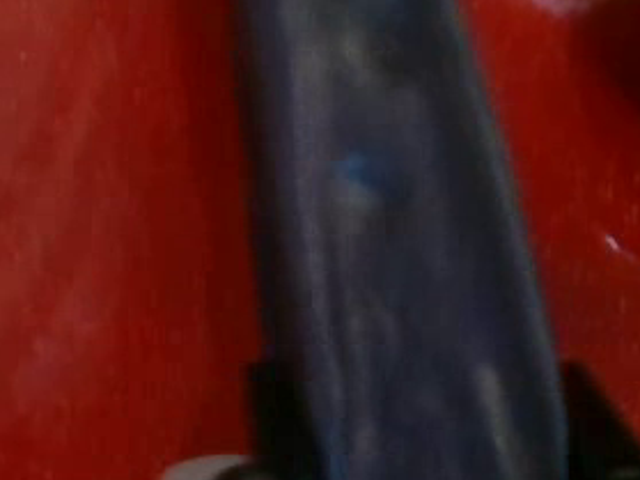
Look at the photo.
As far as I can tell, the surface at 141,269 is 221 mm from the camera.
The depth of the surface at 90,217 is 222 mm.
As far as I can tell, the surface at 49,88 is 226 mm from the camera.
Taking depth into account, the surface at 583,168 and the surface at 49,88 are 88 mm apart.
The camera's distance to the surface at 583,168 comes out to 231 mm.
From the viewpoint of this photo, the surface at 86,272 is 220 mm away.
